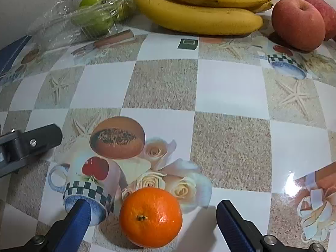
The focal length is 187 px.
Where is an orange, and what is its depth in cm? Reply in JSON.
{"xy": [150, 217], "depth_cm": 10.0}
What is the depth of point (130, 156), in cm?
15.3
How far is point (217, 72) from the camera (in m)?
0.16
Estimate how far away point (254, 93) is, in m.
0.14
